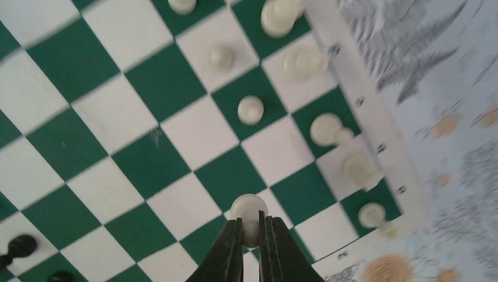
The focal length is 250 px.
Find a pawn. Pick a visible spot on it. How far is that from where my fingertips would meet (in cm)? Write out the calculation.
Where the fingertips would meet: at (255, 233), depth ≈ 9.5 cm
Pawn: at (372, 211), depth ≈ 17.8 cm
Forward = object depth − fingertip depth = 17.8 − 9.5 = 8.3 cm
Right of the fingertips ≈ 8.5 cm
Down from the fingertips ≈ 1.5 cm
Distance = √(forward² + right² + down²) = √(8.3² + 8.5² + 1.5²) = 12.0 cm
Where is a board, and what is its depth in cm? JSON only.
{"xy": [134, 157], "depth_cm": 16.1}
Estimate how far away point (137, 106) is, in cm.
15.4
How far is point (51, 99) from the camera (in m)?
0.149
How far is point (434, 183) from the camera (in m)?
0.185
